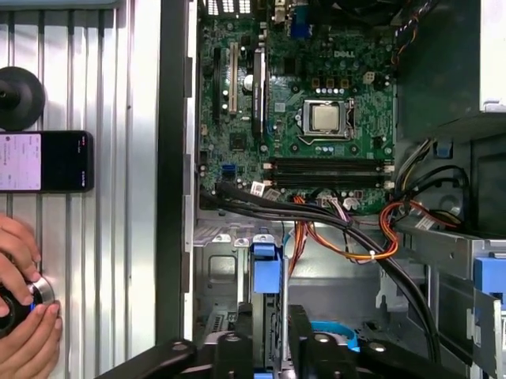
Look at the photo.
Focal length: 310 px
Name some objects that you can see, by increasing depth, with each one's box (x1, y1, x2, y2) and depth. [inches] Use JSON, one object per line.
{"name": "blue plastic ring", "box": [311, 321, 360, 351], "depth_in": 11.7}
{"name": "black cable bundle", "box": [202, 183, 440, 363], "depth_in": 13.6}
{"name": "black RAM module", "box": [270, 174, 384, 189], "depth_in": 15.2}
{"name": "black RAM module", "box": [264, 157, 384, 173], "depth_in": 15.2}
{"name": "green motherboard", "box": [198, 18, 395, 213], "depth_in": 15.5}
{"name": "black smartphone", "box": [0, 130, 94, 193], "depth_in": 15.6}
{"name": "black cable bundle", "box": [390, 165, 470, 227], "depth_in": 15.9}
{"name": "black round disc", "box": [0, 66, 46, 131], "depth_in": 15.9}

